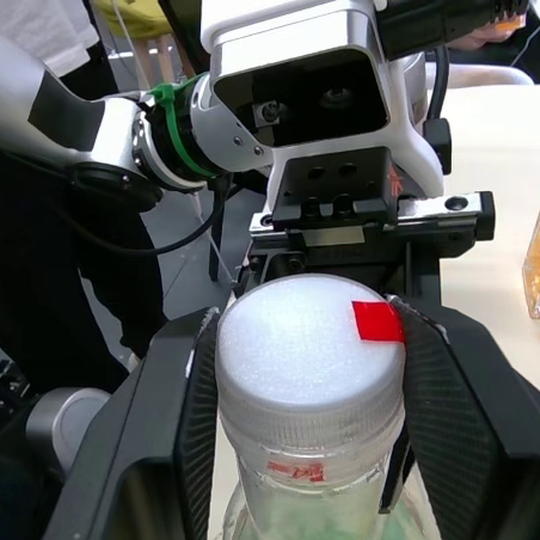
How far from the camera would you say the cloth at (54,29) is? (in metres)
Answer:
about 0.588 metres
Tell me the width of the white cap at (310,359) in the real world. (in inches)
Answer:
about 1.4 inches
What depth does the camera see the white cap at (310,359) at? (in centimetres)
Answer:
about 8.6 centimetres
